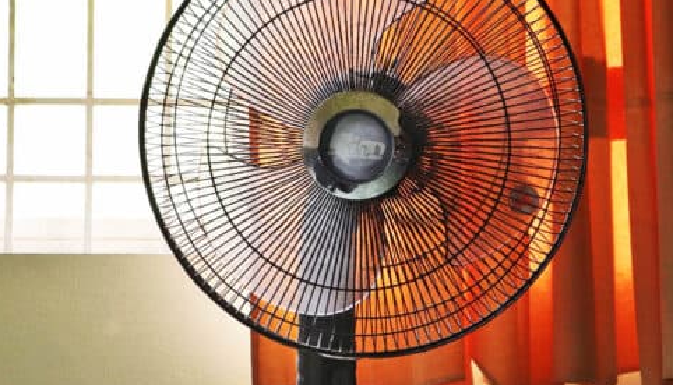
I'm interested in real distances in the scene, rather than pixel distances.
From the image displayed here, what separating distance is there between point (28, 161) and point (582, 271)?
0.99 m

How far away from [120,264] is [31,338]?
19cm

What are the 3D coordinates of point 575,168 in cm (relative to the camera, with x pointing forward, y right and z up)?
(110, 28, 3)

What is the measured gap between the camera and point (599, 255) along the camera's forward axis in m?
1.51

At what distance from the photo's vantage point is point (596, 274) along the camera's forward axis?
1503mm

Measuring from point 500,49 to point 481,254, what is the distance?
0.25 m

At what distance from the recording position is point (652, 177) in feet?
4.95

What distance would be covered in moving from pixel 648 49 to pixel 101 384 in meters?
1.06

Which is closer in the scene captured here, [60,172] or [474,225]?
[474,225]

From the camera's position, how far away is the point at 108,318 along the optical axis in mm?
1594

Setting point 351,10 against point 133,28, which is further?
point 133,28

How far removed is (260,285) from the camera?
1087mm

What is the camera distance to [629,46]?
149 centimetres

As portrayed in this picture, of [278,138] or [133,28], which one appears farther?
[133,28]

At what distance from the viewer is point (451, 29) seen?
1065mm

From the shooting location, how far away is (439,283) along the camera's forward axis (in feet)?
4.09

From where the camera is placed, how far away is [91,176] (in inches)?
67.4

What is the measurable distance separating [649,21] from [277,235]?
2.69 ft

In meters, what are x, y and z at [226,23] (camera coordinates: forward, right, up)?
(1.10, -0.13, 0.20)

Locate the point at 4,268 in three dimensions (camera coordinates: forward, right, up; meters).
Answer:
(1.59, -0.56, -0.13)

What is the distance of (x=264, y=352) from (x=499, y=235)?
1.79 feet
